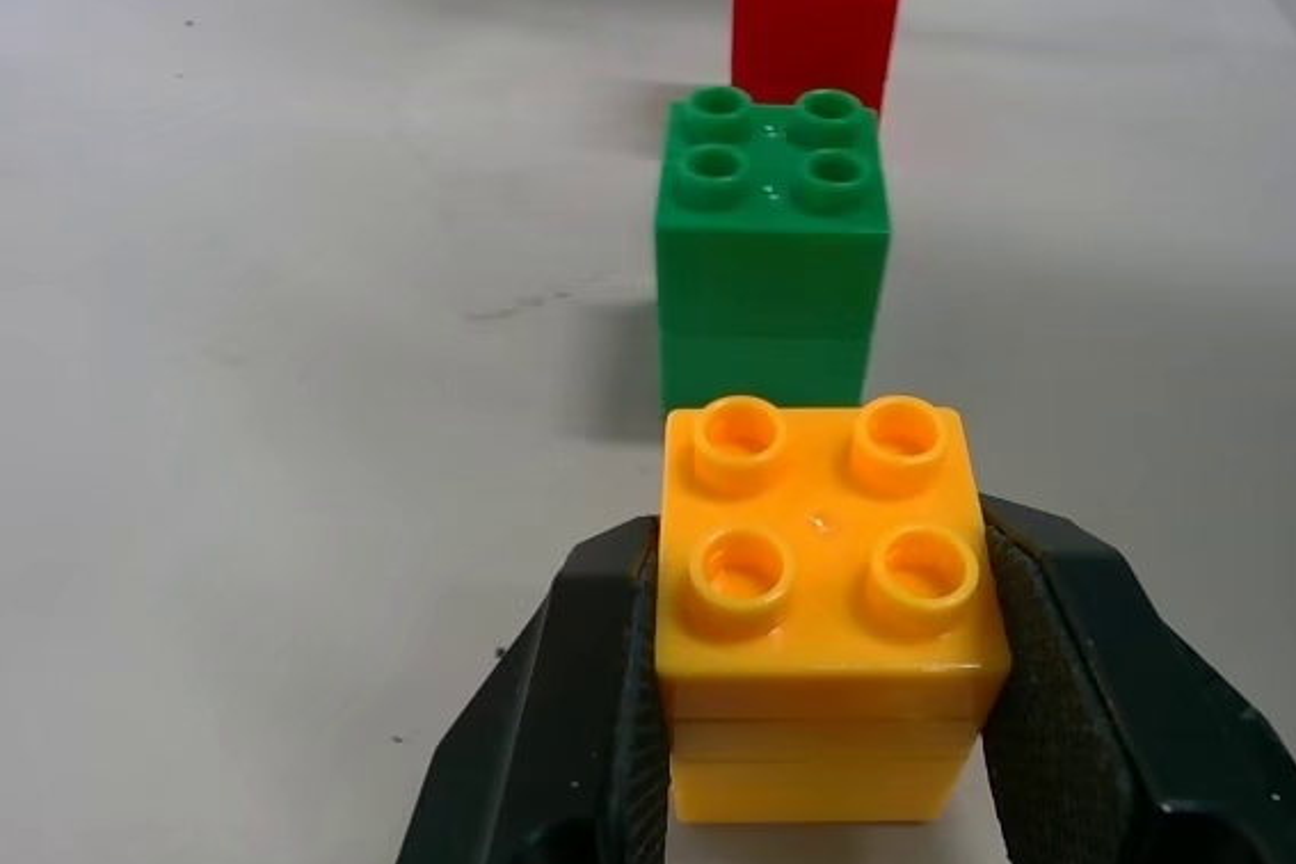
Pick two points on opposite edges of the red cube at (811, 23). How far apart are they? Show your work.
True span ~ 3.0 cm
Edge pixels: (735, 21), (893, 26)
Span in the image = sqrt((893 - 735)**2 + (26 - 21)**2) = 158 px
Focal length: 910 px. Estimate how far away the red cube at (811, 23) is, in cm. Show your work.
Distance = focal length * true span / span in the image = 910 * 3.0 / 158 = 17.3 cm
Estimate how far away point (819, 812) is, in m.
0.097
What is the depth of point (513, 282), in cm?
17.2
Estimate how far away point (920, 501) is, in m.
0.091
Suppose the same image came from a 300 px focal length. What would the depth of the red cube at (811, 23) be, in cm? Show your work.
Distance = focal length * true span / span in the image = 300 * 3.0 / 158 = 5.7 cm
